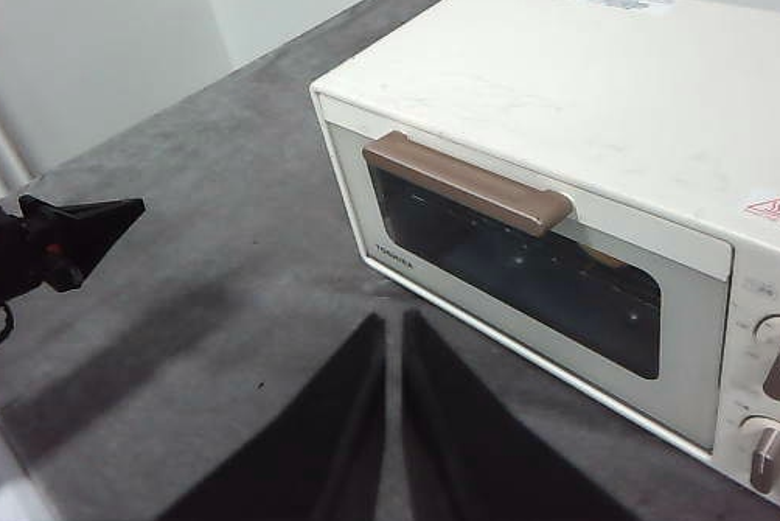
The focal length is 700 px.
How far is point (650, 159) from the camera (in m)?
0.354
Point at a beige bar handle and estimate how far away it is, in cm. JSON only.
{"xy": [530, 209], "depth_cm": 36.5}
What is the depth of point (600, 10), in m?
0.493
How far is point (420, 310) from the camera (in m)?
0.576
